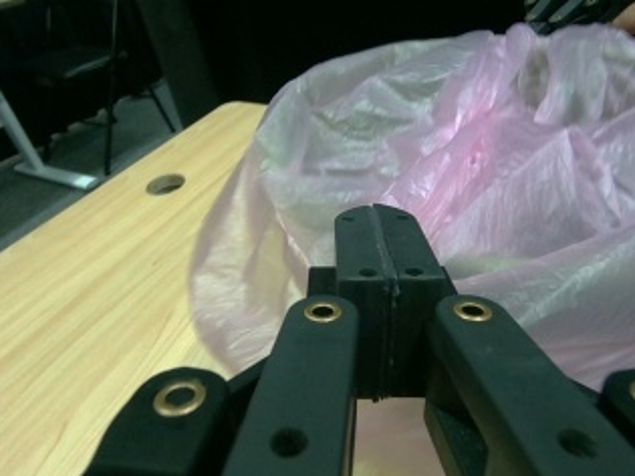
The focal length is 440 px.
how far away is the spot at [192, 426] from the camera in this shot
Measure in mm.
55 mm
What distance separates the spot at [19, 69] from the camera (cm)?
187.8 cm
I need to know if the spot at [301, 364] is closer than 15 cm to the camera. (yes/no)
yes
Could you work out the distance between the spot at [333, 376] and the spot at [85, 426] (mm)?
328 mm
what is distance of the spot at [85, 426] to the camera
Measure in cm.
31.8 cm
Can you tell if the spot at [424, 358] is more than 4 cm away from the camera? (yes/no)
yes
